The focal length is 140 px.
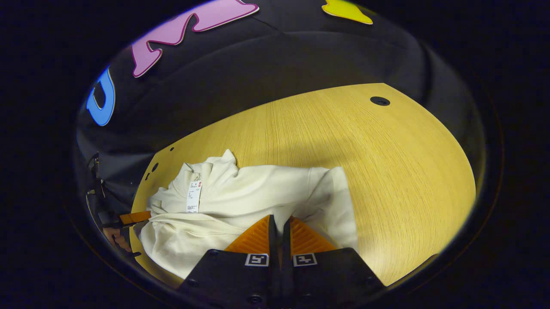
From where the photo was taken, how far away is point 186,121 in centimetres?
39.1

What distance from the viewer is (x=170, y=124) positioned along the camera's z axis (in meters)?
0.370

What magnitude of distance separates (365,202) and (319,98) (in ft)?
1.040

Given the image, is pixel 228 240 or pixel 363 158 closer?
pixel 228 240

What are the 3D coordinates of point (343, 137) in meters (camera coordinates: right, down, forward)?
(0.122, -0.042, 0.224)

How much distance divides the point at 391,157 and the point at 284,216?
0.191 meters

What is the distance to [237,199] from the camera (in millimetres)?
192

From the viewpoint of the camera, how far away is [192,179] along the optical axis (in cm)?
26.4

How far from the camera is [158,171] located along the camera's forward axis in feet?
1.302

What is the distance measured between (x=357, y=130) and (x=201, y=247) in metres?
0.347

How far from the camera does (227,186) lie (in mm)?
212

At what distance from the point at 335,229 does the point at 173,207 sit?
0.317 metres

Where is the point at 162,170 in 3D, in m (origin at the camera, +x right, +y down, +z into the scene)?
(-0.424, 0.053, 0.383)

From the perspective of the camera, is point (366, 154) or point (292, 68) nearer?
point (366, 154)

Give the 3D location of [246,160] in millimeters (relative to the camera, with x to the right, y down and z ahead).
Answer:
(-57, 5, 269)

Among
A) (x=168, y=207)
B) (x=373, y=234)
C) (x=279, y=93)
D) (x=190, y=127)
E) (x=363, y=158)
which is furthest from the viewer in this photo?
(x=190, y=127)

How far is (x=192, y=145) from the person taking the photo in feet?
1.319

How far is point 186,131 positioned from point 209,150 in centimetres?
20.6

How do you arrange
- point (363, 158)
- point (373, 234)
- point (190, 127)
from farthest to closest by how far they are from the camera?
point (190, 127), point (363, 158), point (373, 234)

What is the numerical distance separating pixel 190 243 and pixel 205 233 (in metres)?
0.041

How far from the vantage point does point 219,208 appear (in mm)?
195

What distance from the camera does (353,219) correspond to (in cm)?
12.2

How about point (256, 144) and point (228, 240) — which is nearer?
point (228, 240)
